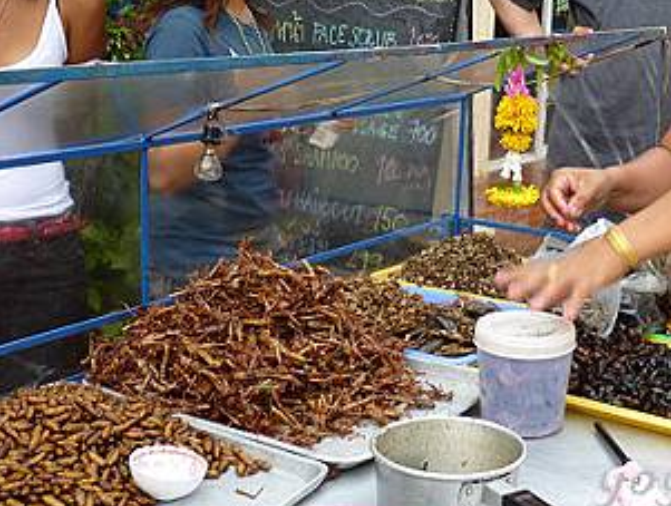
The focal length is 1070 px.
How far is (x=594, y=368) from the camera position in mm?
2163

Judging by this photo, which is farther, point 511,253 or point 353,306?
point 511,253

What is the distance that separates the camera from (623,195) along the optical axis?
8.65 ft

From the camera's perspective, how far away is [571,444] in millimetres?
1921

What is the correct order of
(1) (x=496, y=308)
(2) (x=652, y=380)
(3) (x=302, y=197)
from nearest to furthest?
1. (2) (x=652, y=380)
2. (1) (x=496, y=308)
3. (3) (x=302, y=197)

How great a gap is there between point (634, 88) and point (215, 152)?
69.7 inches

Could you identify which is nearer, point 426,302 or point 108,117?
point 108,117

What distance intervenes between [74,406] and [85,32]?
3.96ft

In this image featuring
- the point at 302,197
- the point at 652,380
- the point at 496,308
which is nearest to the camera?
the point at 652,380

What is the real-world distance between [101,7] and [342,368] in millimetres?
1254

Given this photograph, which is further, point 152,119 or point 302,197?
point 302,197

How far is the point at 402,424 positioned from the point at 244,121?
118cm

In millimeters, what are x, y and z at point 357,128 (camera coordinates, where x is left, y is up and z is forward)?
(-69, 383, 3276)

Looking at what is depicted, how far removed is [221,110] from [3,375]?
28.4 inches

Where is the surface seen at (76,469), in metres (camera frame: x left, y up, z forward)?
(0.39, -0.32, 1.66)

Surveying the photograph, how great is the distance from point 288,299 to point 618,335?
770 mm

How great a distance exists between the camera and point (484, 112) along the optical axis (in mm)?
4002

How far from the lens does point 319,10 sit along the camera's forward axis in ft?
13.1

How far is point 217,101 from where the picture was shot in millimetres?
2321

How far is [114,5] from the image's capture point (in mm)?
3924

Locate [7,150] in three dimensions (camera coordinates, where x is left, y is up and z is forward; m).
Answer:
(0.63, 0.20, 2.13)

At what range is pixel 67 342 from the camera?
92.8 inches

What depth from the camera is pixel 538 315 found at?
6.53ft
